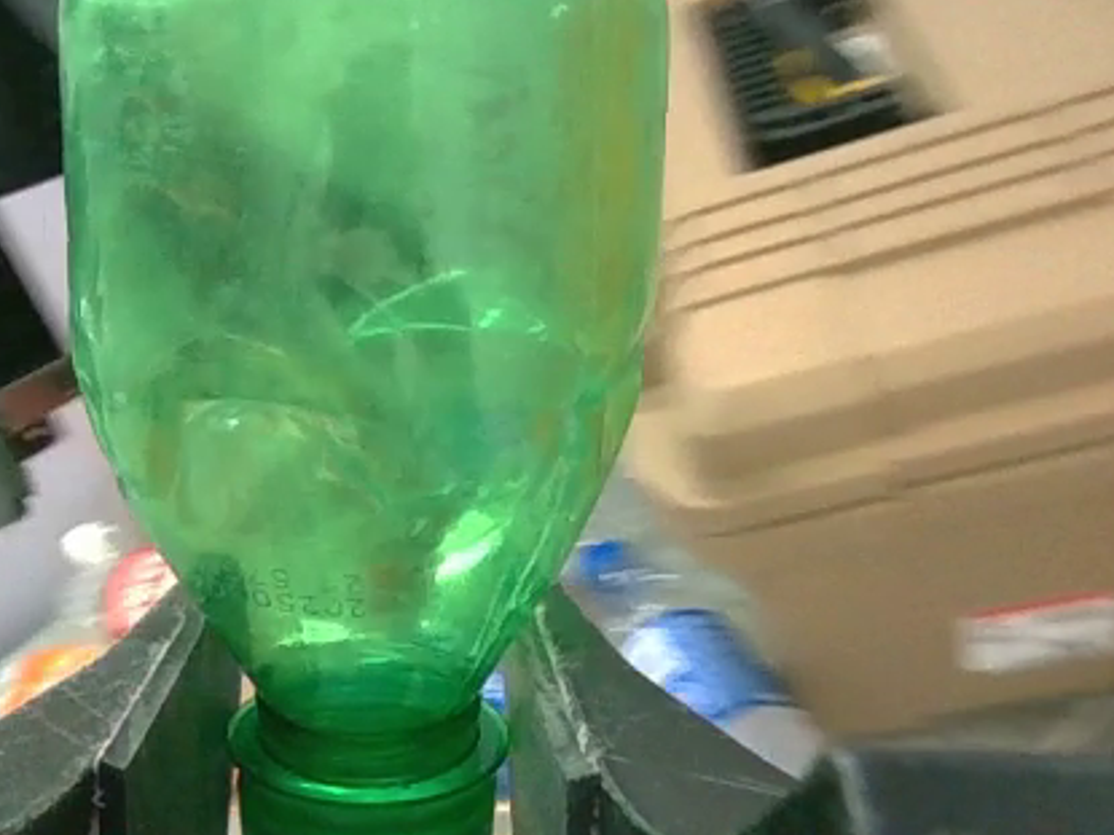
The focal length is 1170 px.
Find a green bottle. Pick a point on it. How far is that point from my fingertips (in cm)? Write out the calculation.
Where the fingertips would meet: at (384, 598), depth: about 14.9 cm
Green bottle: at (363, 14), depth: about 9.2 cm
Forward = object depth - fingertip depth = 9.2 - 14.9 = -5.7 cm
Right of the fingertips: about 0.1 cm
Down from the fingertips: about -5.3 cm
Distance = sqrt(forward^2 + right^2 + down^2) = sqrt((-5.7)^2 + 0.1^2 + (-5.3)^2) = 7.8 cm
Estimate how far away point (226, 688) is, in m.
0.12
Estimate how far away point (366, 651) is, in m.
0.12
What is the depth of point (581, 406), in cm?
11.1
